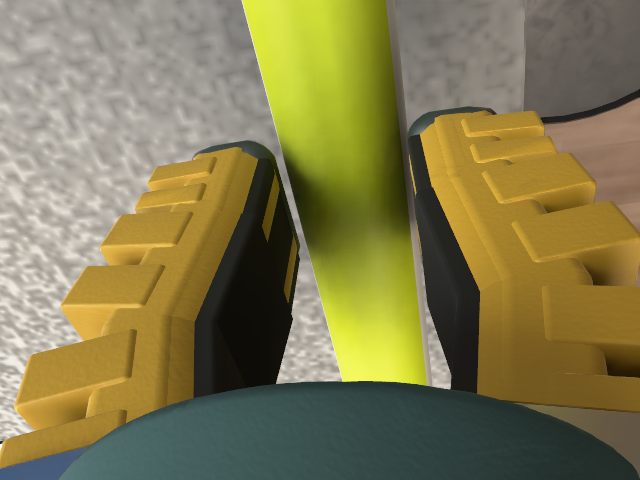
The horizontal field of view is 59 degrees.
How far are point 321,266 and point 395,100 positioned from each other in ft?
0.148

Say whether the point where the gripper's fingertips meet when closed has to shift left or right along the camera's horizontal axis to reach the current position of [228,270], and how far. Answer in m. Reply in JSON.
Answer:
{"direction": "left", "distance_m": 0.020}

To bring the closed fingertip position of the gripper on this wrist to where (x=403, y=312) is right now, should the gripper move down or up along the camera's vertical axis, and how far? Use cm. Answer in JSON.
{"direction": "down", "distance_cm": 2.3}

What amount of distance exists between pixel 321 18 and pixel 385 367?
9.6cm

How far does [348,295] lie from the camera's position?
14.0 cm

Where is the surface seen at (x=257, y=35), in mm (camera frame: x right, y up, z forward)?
(-11, 37, 103)

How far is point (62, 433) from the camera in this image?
6.9 cm

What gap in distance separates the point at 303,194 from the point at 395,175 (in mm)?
20

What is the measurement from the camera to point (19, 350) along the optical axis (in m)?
0.257

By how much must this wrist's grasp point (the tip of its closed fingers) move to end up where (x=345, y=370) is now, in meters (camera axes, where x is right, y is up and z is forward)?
(0.001, -0.042, 0.047)

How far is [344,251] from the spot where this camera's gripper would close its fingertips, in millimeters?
14

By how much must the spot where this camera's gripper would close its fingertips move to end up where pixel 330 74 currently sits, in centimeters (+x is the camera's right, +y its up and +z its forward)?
(-0.4, 2.6, -1.6)

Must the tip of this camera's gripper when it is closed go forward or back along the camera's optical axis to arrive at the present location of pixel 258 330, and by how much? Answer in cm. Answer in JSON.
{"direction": "back", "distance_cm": 1.9}

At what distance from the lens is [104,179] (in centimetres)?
19.5

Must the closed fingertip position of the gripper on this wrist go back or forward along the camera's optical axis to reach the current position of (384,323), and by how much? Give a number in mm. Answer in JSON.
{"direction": "forward", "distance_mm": 28}

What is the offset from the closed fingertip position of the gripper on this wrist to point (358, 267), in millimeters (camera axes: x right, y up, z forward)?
(3, -11, 15)

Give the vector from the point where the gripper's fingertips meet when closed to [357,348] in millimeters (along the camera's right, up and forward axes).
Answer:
(4, -33, 35)

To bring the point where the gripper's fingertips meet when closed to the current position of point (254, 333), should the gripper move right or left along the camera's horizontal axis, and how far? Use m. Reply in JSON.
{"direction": "left", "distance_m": 0.017}

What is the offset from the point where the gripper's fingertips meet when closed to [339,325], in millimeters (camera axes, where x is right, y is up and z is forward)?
(-1, -27, 32)

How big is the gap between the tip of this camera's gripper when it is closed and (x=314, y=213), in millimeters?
10
